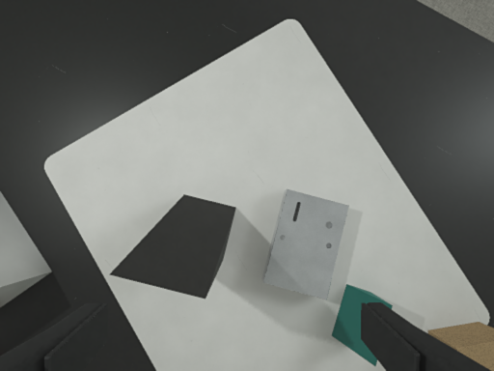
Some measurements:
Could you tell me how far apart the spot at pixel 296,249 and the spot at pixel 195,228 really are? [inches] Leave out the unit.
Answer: 4.7
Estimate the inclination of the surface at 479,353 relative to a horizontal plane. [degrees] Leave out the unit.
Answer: 0
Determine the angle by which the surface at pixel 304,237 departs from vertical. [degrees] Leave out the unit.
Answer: 90
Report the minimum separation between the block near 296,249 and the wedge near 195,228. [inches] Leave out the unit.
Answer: 2.0
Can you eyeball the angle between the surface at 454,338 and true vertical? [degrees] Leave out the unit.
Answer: 0
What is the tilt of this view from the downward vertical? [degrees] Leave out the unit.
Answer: 5
